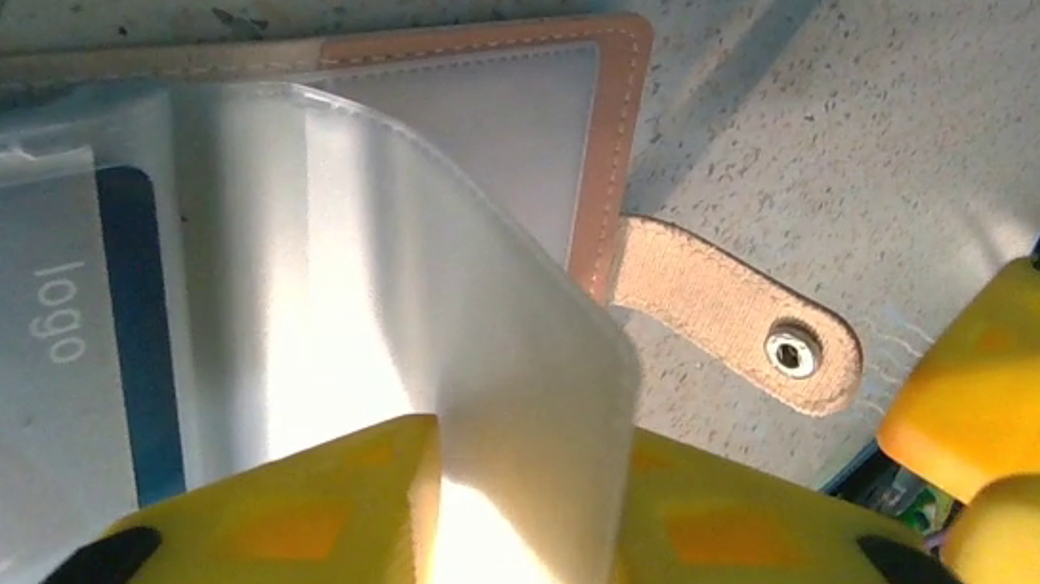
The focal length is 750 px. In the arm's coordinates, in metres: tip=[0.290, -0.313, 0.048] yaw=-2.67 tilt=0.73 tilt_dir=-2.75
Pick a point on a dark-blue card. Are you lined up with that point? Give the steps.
Dark-blue card: pixel (134, 363)
Spot straight below the gripper: (354, 314)
Offset right in the picture ~ -0.032 m
Offset up in the picture ~ 0.020 m, ignoring height (the point only appears below the landing spot because of the viewpoint)
Picture right, in the arm's axes = (cos(yaw), sin(yaw)) = (cos(-2.67), sin(-2.67)) = (-0.891, -0.454)
Picture up, in the arm's axes = (-sin(yaw), cos(yaw)) = (0.454, -0.891)
Move = offset right * picture right + offset up * picture up = -0.032 * (-0.891, -0.454) + 0.020 * (0.454, -0.891) = (0.038, -0.003) m
New position = tip + move = (0.290, -0.313) + (0.038, -0.003) = (0.328, -0.316) m
Length of the move = sqrt(0.038**2 + (-0.003)**2) = 0.038 m
Lined up (within 0.02 m)? 0.038 >= 0.02, so no
